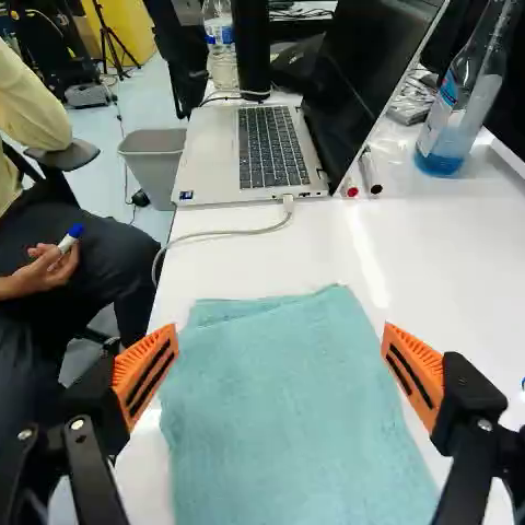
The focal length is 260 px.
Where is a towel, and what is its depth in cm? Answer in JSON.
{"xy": [283, 422], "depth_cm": 19.3}
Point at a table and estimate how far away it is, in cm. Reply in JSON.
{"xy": [440, 256], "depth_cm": 31.0}
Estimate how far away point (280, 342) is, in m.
0.23
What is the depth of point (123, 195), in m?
1.66
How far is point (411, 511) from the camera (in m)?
0.17
